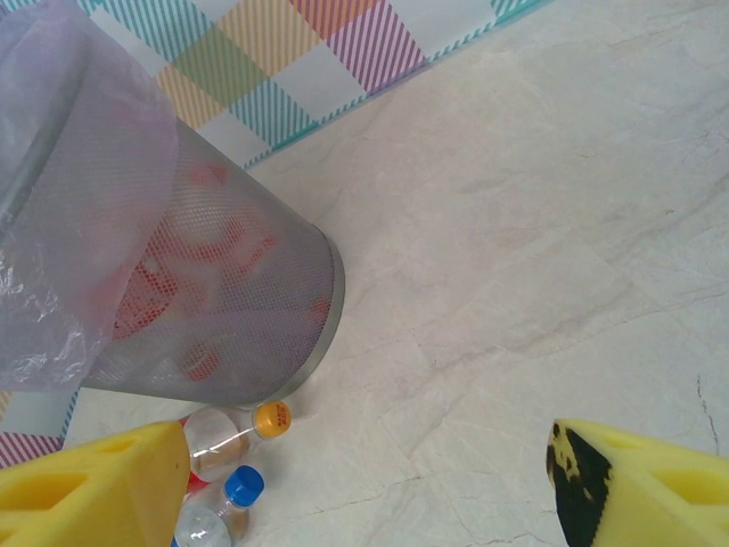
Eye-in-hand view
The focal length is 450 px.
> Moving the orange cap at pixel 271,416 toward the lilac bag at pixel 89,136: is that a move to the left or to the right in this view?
left
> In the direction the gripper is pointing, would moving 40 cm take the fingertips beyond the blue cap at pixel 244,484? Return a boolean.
True
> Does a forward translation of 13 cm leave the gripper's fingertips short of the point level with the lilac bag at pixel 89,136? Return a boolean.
True
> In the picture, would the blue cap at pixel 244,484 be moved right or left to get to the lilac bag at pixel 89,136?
left
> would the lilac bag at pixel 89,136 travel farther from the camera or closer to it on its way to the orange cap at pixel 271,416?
farther
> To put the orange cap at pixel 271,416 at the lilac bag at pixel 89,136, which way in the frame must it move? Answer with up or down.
up
